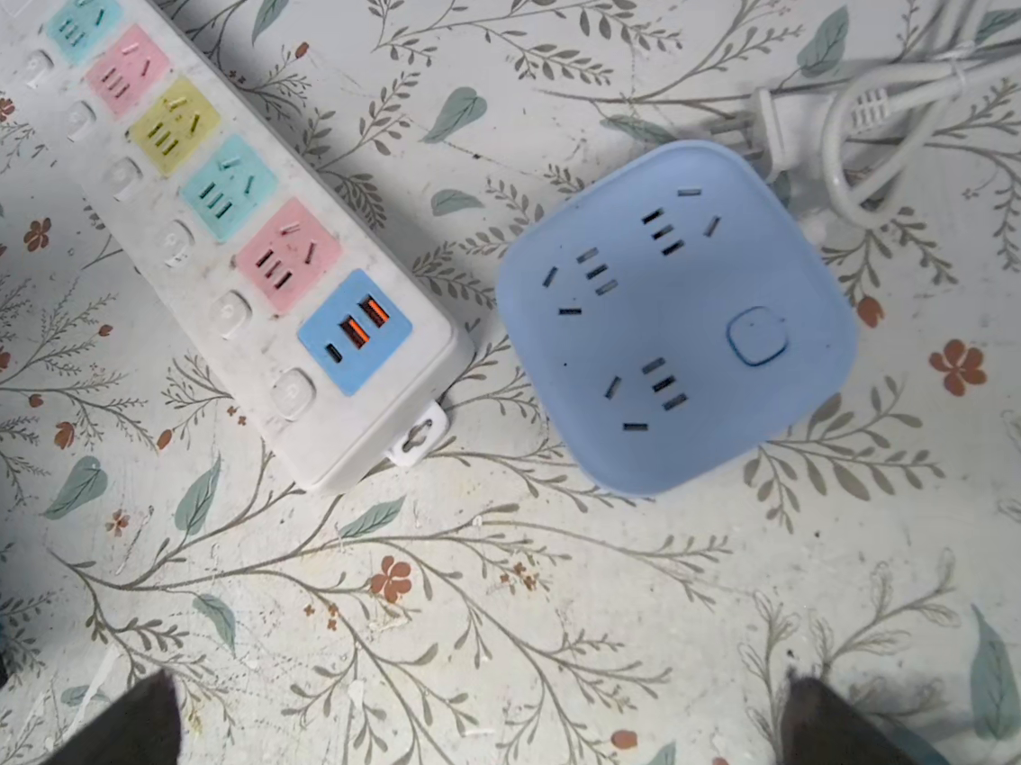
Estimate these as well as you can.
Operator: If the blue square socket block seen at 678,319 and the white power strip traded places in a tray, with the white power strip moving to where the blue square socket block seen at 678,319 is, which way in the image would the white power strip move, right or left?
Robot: right
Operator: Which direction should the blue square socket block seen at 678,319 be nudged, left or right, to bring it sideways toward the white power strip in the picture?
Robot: left
